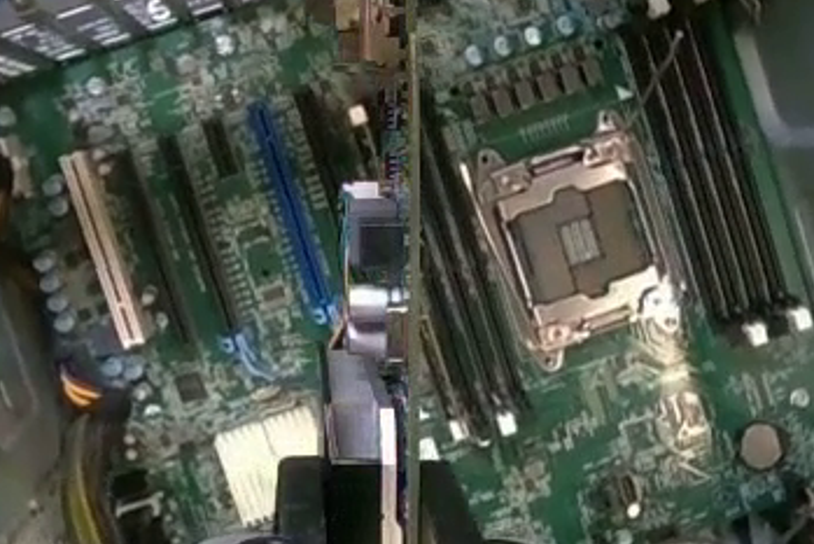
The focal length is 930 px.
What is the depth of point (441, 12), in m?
0.396
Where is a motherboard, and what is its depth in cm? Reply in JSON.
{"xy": [623, 393], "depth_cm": 40.7}
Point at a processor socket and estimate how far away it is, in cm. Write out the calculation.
Location: (572, 229)
Opposite edges: (550, 155), (604, 329)
Apparent size = √((604 - 550)² + (329 - 155)²) = 182 px
Actual size ≈ 8.0 cm
Depth = focal length × actual size / apparent size = 930 × 8.0 / 182 = 40.9 cm
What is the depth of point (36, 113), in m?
0.396
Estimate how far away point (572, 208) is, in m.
0.400
